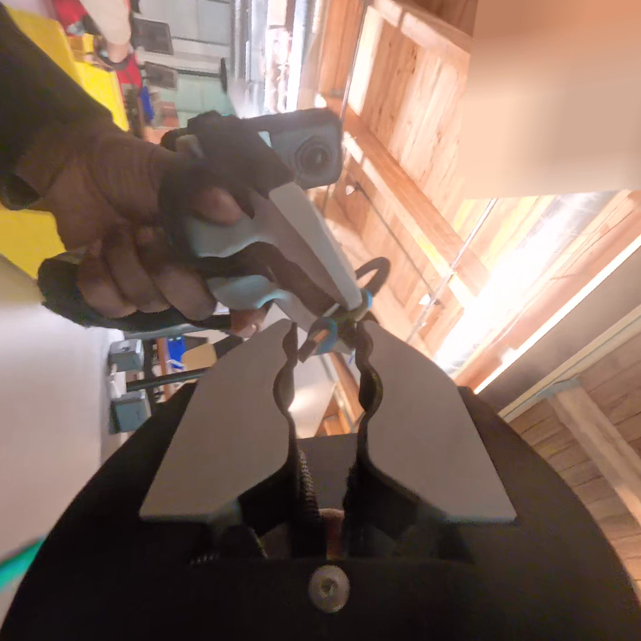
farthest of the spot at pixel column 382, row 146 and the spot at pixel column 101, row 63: spot at pixel column 382, row 146
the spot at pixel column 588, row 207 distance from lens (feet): 5.4
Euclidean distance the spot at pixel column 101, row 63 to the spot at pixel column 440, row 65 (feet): 11.5
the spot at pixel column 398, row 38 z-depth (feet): 13.0
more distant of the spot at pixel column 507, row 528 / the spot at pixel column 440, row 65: spot at pixel column 440, row 65
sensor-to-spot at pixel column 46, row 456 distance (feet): 1.3
